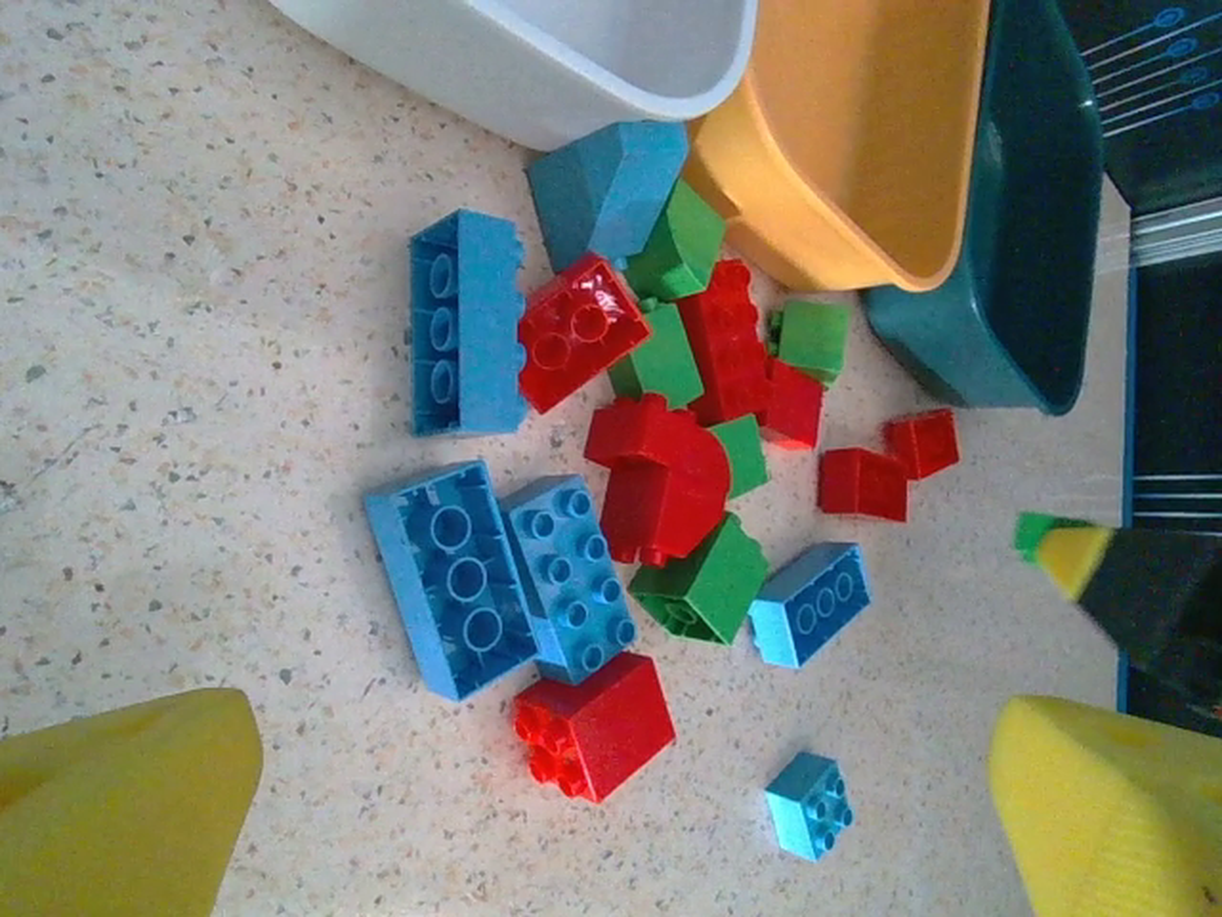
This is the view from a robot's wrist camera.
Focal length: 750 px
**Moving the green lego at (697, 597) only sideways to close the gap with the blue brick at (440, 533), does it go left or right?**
left

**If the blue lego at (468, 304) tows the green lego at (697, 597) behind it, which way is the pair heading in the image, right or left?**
left

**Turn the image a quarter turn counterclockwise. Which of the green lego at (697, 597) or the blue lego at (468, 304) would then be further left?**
the blue lego

